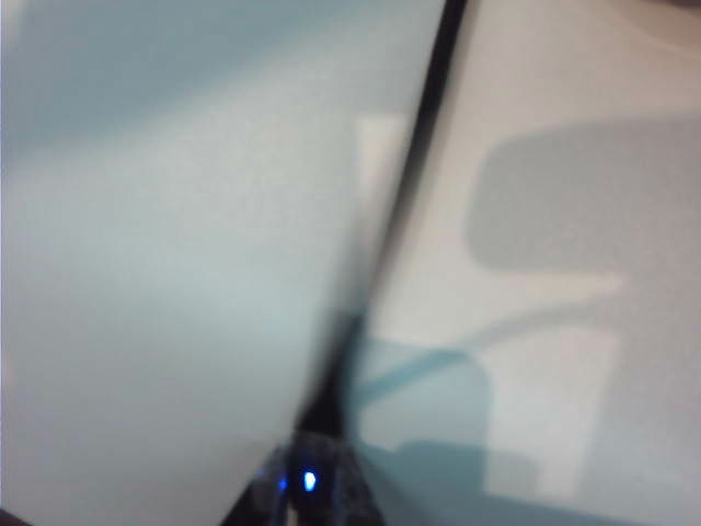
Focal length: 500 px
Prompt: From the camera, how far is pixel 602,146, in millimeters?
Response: 85 mm

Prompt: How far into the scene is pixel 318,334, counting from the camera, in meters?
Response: 0.101 m

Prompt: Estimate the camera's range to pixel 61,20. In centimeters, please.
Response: 10.2 cm

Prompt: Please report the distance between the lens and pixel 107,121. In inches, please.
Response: 4.1 in

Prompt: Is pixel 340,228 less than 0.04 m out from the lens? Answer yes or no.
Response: no

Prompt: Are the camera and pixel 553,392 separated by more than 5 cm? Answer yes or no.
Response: yes

